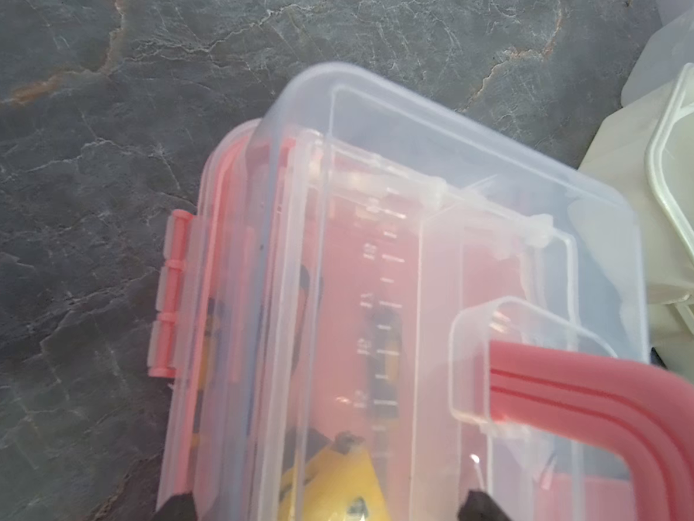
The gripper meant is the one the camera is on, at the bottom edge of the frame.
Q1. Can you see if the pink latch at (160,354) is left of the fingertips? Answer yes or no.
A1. Yes

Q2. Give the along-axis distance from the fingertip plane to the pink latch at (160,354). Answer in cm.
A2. About 7.8 cm

